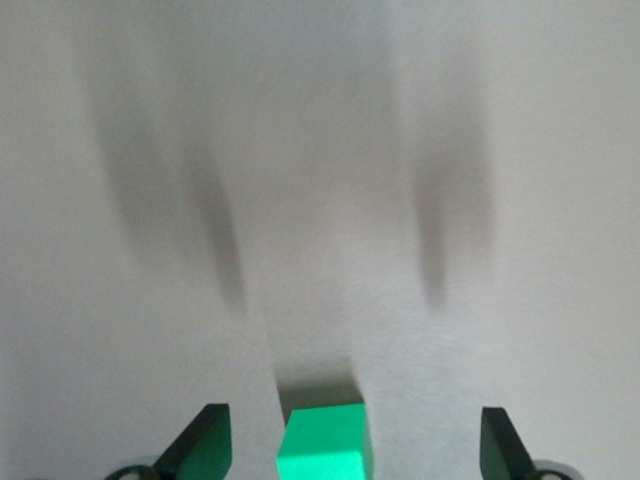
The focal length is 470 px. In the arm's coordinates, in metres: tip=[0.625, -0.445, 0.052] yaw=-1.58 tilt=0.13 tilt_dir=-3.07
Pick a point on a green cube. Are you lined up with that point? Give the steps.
Green cube: pixel (322, 467)
Where the gripper would land: (362, 372)
Error right in the picture ≈ -0.015 m
Error up in the picture ≈ -0.021 m
Picture right, in the arm's axes = (cos(yaw), sin(yaw)) = (cos(-1.58), sin(-1.58)) = (-0.009, -1.000)
Picture up, in the arm's axes = (-sin(yaw), cos(yaw)) = (1.000, -0.009)
Move = error right × picture right + error up × picture up = -0.015 × (-0.009, -1.000) + (-0.021) × (1.000, -0.009) = (-0.021, 0.015) m
New position = tip + move = (0.625, -0.445) + (-0.021, 0.015) = (0.604, -0.430) m
Distance to move = √((-0.021)² + 0.015²) = 0.026 m
Lined up (within 0.02 m)? 0.026 ≥ 0.02, so no
